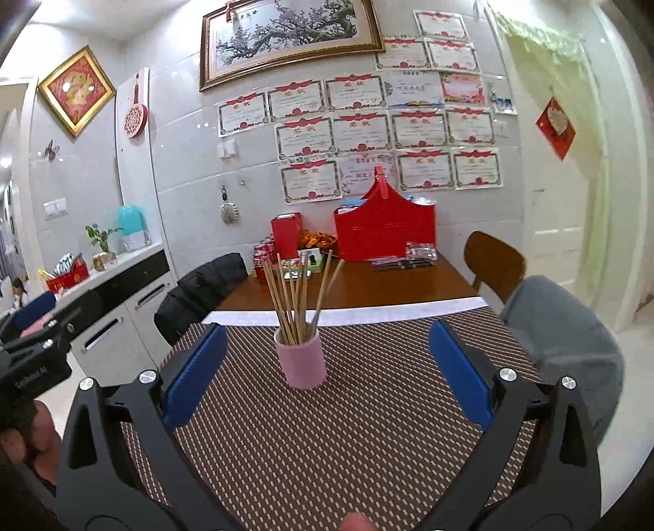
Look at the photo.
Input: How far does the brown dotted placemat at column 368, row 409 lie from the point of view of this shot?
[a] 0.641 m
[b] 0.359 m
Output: [b]
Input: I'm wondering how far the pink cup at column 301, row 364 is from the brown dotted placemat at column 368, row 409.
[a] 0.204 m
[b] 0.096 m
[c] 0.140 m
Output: [c]
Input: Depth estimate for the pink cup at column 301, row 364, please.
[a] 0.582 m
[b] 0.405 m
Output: [b]
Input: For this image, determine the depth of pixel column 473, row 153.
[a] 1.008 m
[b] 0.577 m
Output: [a]
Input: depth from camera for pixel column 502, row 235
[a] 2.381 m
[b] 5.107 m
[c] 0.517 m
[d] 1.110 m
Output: [d]
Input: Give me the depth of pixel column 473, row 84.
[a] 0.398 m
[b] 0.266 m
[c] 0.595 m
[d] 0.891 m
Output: [d]
